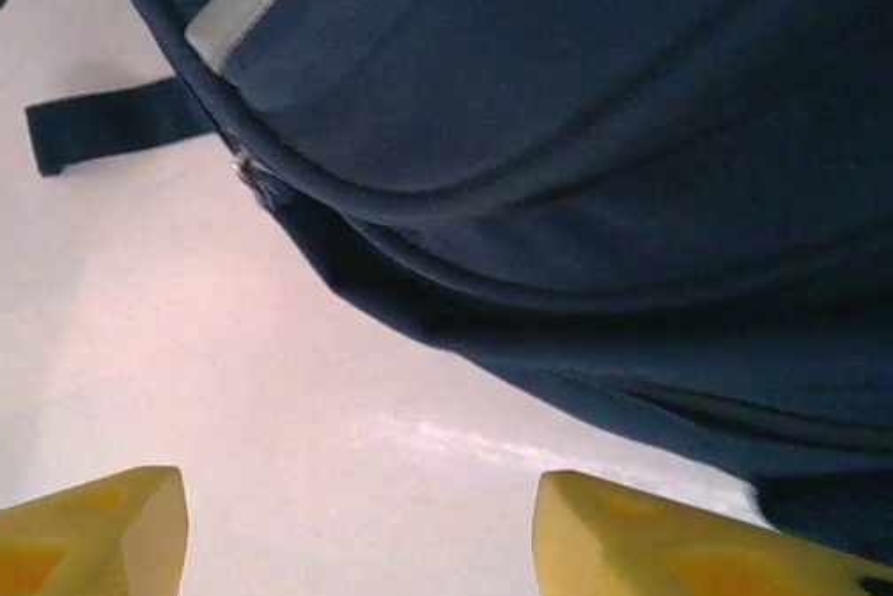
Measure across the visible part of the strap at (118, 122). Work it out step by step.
Real size ≈ 2.4 cm
Endpoints: (111, 93), (126, 153)
Apparent size = sqrt((126 - 111)^2 + (153 - 93)^2) = 62 px
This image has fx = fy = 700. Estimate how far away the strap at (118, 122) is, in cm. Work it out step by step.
Depth = focal length * real size / apparent size = 700 * 2.4 / 62 = 27.1 cm
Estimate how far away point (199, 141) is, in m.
0.26
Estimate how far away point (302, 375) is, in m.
0.25
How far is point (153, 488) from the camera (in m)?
0.08
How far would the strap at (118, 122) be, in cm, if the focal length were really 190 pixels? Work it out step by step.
Depth = focal length * real size / apparent size = 190 * 2.4 / 62 = 7.4 cm
